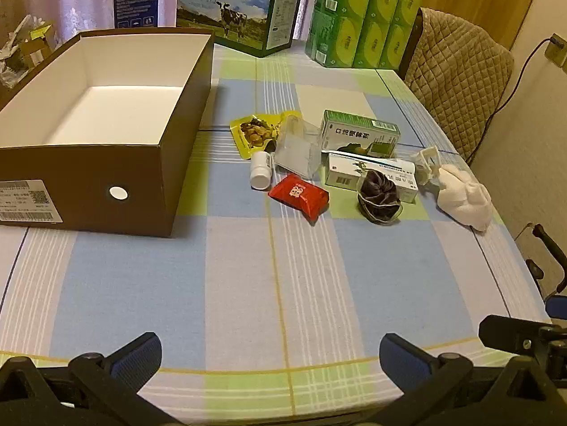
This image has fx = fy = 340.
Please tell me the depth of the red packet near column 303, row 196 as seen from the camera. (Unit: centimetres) 37.9
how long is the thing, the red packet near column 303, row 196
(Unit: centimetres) 6.1
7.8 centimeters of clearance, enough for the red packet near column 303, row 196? Yes
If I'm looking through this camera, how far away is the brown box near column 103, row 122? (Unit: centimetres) 44.0
